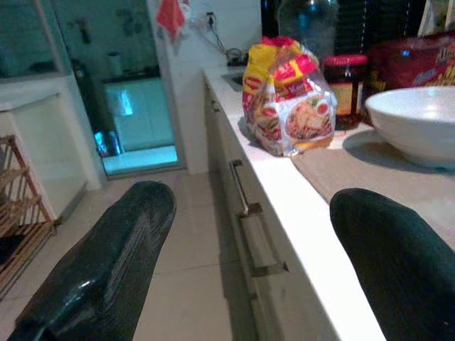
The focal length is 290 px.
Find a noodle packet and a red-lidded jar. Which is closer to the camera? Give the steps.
Noodle packet: at (289, 101), depth: about 35.9 cm
Red-lidded jar: at (345, 70), depth: about 41.6 cm
Comparison: 35.9 < 41.6
Answer: noodle packet
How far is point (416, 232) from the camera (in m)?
0.07
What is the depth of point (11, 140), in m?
1.20
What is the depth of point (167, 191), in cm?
9.6
